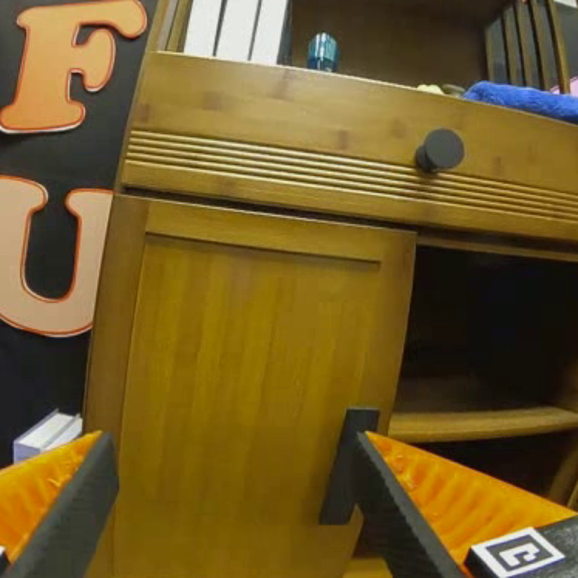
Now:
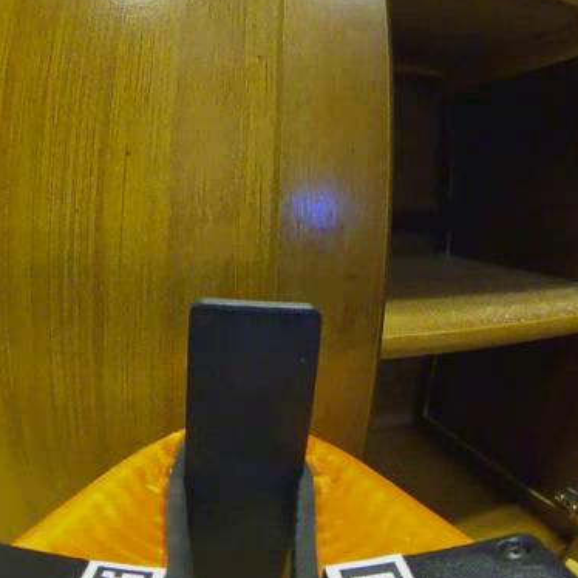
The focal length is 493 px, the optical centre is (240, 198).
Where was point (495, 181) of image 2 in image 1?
[505, 329]
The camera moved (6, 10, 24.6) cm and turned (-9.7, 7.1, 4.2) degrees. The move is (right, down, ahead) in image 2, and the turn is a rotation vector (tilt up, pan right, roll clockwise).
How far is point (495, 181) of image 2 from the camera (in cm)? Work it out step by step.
Match in image 1: (505, 329)
Lens distortion: too large to triangulate
Estimated depth ≈ 45.6 cm
